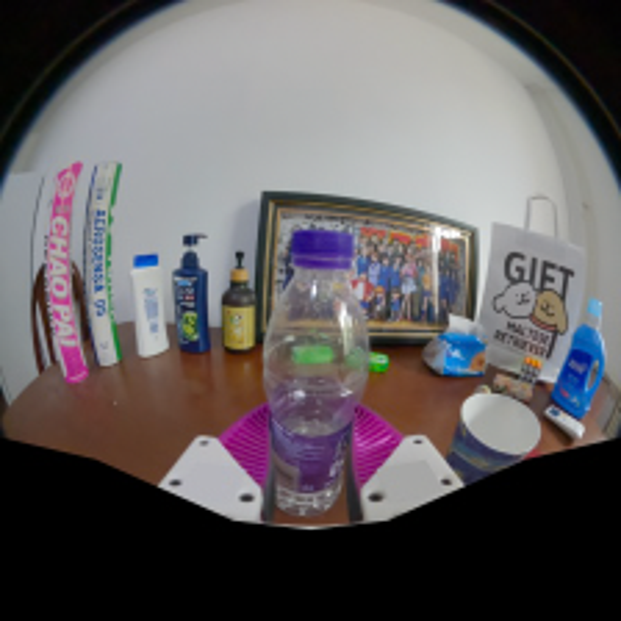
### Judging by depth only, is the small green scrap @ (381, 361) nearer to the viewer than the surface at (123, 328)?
yes

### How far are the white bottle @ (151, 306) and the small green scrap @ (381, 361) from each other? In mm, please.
It's about 461 mm.

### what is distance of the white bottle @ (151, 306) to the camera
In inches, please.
Depth: 15.6 in.

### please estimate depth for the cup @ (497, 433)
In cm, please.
16.1 cm, roughly.

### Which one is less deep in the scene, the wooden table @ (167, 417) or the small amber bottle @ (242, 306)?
Going with the wooden table.

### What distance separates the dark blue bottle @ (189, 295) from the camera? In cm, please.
I'd say 42.0 cm.

